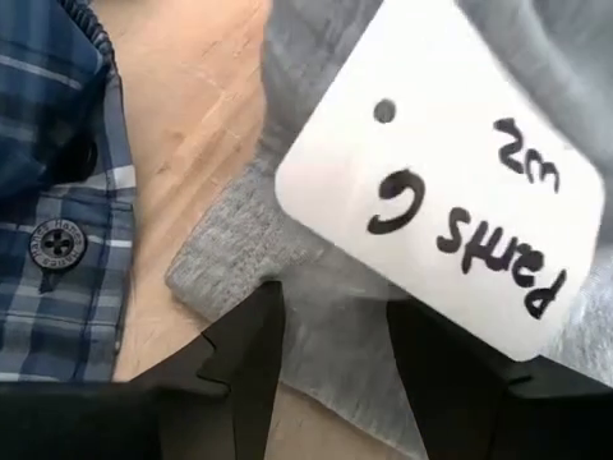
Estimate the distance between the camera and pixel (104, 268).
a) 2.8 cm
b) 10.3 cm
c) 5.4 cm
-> b) 10.3 cm
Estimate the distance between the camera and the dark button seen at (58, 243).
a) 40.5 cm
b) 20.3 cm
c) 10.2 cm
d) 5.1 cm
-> c) 10.2 cm
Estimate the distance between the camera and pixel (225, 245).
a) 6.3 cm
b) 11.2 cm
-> b) 11.2 cm
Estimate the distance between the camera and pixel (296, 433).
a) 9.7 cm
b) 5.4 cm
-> a) 9.7 cm
